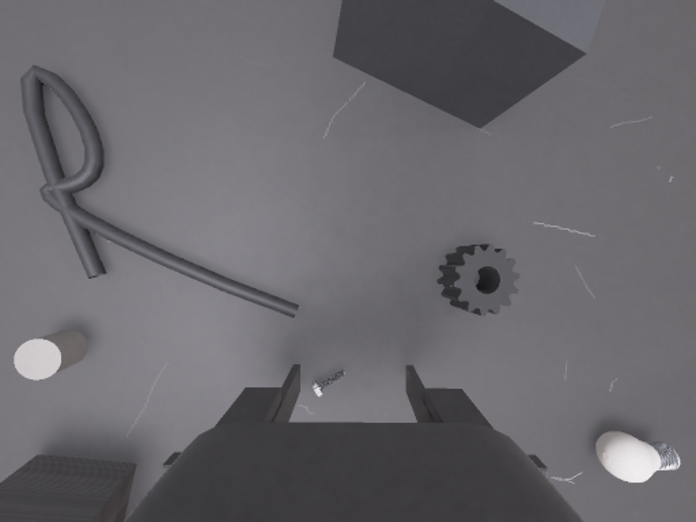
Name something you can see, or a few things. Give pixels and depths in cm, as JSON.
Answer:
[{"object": "bulb", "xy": [634, 456], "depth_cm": 15.7}, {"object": "block", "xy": [465, 48], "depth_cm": 11.7}, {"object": "bolt", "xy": [326, 384], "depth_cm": 14.7}, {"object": "cap", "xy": [50, 354], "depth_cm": 11.8}, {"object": "gear", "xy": [488, 279], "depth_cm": 15.5}]

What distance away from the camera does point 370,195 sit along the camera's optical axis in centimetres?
15.3

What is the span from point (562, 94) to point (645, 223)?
93 mm

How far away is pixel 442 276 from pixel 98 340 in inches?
6.60

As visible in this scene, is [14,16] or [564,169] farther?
[564,169]

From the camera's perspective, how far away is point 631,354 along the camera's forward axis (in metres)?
0.181

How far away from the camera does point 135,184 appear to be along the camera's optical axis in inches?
5.35

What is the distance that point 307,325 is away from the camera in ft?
0.490

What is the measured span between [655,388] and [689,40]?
0.215 metres

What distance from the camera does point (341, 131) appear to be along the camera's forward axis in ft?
0.494

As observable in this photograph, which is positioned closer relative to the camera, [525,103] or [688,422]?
[525,103]

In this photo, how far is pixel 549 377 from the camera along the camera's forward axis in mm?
172

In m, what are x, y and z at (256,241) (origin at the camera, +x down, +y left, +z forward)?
(-0.010, 0.045, 0.145)

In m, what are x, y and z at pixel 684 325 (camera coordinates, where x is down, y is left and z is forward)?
(0.040, -0.211, 0.187)

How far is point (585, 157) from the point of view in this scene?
0.569ft

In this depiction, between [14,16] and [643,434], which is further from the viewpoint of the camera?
[643,434]

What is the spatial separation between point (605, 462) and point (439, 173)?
18.4 cm

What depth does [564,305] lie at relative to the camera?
0.567ft
